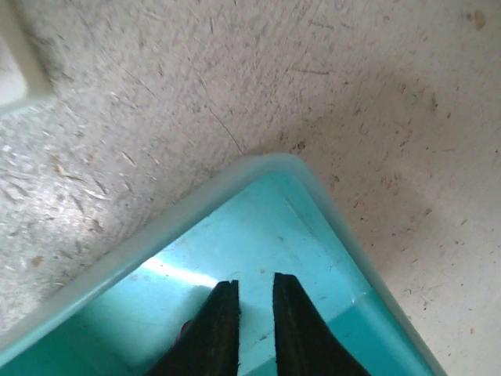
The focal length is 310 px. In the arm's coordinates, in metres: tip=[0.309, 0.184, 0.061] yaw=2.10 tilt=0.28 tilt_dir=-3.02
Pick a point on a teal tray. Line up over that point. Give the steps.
Teal tray: pixel (263, 219)
Going straight down, the gripper lands at: (241, 241)
Offset right in the image ≈ 0.010 m
Offset up in the image ≈ 0.009 m
Image right, in the arm's axes = (cos(yaw), sin(yaw)) = (cos(2.10), sin(2.10)) = (-0.505, 0.863)
Image up, in the arm's axes = (-sin(yaw), cos(yaw)) = (-0.863, -0.505)
Move = offset right * image right + offset up * image up = 0.010 * (-0.505, 0.863) + 0.009 * (-0.863, -0.505) = (-0.013, 0.004) m
Target = tip + move = (0.309, 0.184) + (-0.013, 0.004) = (0.296, 0.188) m
Length of the move = sqrt((-0.013)^2 + 0.004^2) = 0.014 m
Lined up before the move (within 0.02 m)? 0.014 < 0.02, so yes
